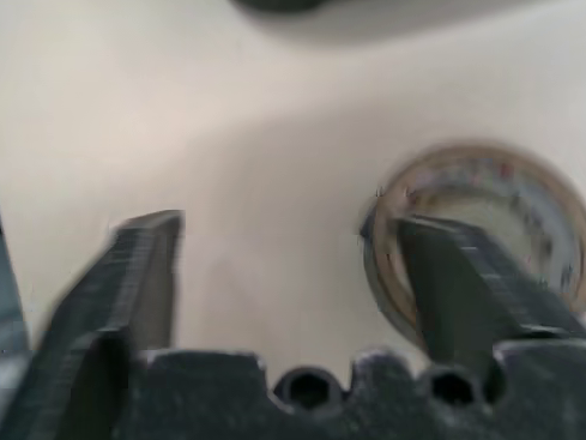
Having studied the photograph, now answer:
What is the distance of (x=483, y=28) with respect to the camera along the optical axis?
0.145 meters

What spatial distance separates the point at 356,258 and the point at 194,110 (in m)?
0.065

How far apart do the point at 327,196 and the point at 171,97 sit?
0.187 ft

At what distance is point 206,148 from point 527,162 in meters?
0.084

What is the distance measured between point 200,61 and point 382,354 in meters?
0.113

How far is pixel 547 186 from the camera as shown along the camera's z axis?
118mm

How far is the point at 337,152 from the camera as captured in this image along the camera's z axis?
0.436ft

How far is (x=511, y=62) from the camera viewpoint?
141 millimetres

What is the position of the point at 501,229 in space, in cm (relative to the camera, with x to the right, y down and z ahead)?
(5.2, 0.2, 12.3)

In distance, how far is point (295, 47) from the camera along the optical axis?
0.145 meters

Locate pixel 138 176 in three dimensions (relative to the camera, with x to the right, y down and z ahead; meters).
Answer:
(-0.045, -0.012, 0.134)

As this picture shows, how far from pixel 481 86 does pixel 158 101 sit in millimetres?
94

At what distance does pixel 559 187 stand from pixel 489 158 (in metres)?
0.018

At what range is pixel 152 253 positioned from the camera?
7.7cm

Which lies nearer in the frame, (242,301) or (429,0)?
(242,301)

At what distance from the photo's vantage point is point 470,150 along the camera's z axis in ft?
0.388

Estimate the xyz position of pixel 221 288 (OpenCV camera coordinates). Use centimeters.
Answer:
(-1.9, 1.8, 12.1)

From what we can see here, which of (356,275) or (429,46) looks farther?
(429,46)

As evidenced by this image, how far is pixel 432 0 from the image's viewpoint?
0.149 m

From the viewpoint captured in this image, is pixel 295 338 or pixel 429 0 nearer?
pixel 295 338

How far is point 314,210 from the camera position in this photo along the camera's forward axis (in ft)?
0.417
